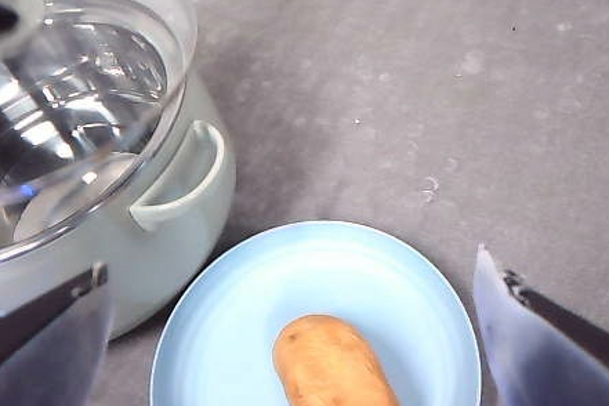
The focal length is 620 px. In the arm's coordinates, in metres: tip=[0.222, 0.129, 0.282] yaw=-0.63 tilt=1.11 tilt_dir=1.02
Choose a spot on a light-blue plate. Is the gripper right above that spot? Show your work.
Light-blue plate: at (217, 370)
Where the gripper would land: below the picture
Error right in the picture ≈ -0.090 m
Error up in the picture ≈ 0.098 m
Picture right, in the arm's axes = (cos(yaw), sin(yaw)) = (cos(-0.63), sin(-0.63)) = (0.808, -0.589)
Picture up, in the arm's axes = (-sin(yaw), cos(yaw)) = (0.589, 0.808)
Move = error right · picture right + error up · picture up = -0.090 · (0.808, -0.589) + 0.098 · (0.589, 0.808) = (-0.015, 0.132) m
Target = tip + move = (0.222, 0.129) + (-0.015, 0.132) = (0.207, 0.261) m
Length of the move = √((-0.015)² + 0.132²) = 0.133 m
Lined up (within 0.02 m)? 0.133 ≥ 0.02, so no
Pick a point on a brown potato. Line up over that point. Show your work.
Brown potato: at (336, 388)
Where the gripper would land: below the picture
Error right in the picture ≈ -0.009 m
Error up in the picture ≈ 0.060 m
Picture right, in the arm's axes = (cos(yaw), sin(yaw)) = (cos(-0.63), sin(-0.63)) = (0.808, -0.589)
Picture up, in the arm's axes = (-sin(yaw), cos(yaw)) = (0.589, 0.808)
Move = error right · picture right + error up · picture up = -0.009 · (0.808, -0.589) + 0.060 · (0.589, 0.808) = (0.028, 0.054) m
Target = tip + move = (0.222, 0.129) + (0.028, 0.054) = (0.250, 0.183) m
Length of the move = √(0.028² + 0.054²) = 0.061 m
Already lined up (within 0.02 m)? 0.061 ≥ 0.02, so no
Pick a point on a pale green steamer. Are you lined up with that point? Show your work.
Pale green steamer: at (167, 231)
Where the gripper would land: below the picture
Error right in the picture ≈ -0.105 m
Error up in the picture ≈ 0.149 m
Picture right, in the arm's axes = (cos(yaw), sin(yaw)) = (cos(-0.63), sin(-0.63)) = (0.808, -0.589)
Picture up, in the arm's axes = (-sin(yaw), cos(yaw)) = (0.589, 0.808)
Move = error right · picture right + error up · picture up = -0.105 · (0.808, -0.589) + 0.149 · (0.589, 0.808) = (0.003, 0.182) m
Target = tip + move = (0.222, 0.129) + (0.003, 0.182) = (0.225, 0.311) m
Length of the move = √(0.003² + 0.182²) = 0.182 m
Lined up (within 0.02 m)? 0.182 ≥ 0.02, so no
